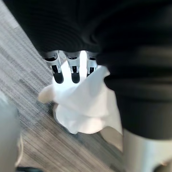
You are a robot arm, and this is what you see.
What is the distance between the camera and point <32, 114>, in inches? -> roughly 19.7 inches
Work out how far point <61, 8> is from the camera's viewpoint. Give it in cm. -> roughly 5.4 centimetres
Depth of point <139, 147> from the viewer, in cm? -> roughly 7.0 centimetres
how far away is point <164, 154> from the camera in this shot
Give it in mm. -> roughly 66 millimetres
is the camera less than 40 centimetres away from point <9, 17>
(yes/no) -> no
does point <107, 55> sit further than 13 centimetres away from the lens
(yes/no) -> no
